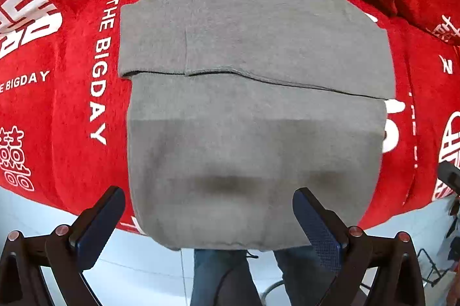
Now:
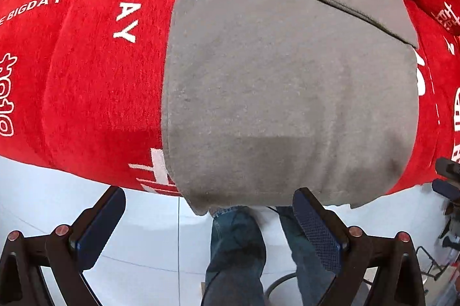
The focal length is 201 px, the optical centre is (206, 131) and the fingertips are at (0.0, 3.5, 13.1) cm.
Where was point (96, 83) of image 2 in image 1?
[87, 173]
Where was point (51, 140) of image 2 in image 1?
[65, 200]
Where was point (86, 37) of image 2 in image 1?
[72, 132]
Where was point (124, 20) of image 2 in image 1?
[96, 122]
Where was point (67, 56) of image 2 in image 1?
[62, 145]
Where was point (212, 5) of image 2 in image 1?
[157, 111]
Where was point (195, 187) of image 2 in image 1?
[165, 243]
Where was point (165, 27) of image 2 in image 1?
[125, 134]
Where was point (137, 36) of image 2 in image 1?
[107, 139]
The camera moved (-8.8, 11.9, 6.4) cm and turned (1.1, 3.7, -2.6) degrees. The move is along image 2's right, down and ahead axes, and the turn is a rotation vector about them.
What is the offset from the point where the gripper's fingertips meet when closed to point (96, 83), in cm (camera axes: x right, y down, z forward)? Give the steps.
In image 1: (87, 173)
Lens distortion: too large to triangulate
Depth ≈ 20.1 cm
Right of the camera ≈ -12.5 cm
Down from the camera ≈ -5.5 cm
From the fingertips = (right, down, depth) − fingertips = (-12.5, -5.5, 20.1) − (0.0, 3.5, 13.1) = (-12.5, -9.0, 7.0) cm
Is that point where the fingertips would close? no
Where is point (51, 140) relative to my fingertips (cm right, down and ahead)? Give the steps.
In image 1: (65, 200)
Lens distortion: too large to triangulate
Depth ≈ 23.4 cm
Right of the camera ≈ -23.0 cm
Down from the camera ≈ 1.4 cm
From the fingertips = (right, down, depth) − fingertips = (-23.0, 1.4, 23.4) − (0.0, 3.5, 13.1) = (-23.0, -2.1, 10.3) cm
Is that point where the fingertips would close? no
